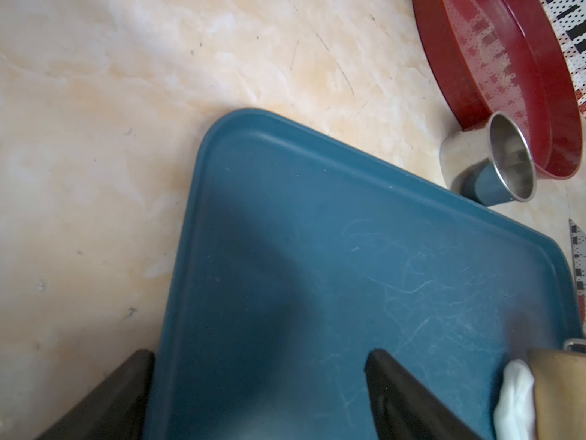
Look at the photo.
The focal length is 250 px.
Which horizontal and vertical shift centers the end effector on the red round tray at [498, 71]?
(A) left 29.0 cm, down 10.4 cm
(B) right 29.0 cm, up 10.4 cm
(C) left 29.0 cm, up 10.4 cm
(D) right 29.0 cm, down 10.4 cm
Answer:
(B) right 29.0 cm, up 10.4 cm
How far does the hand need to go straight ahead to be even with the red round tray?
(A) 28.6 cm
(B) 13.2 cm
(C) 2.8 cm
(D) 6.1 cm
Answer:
(A) 28.6 cm
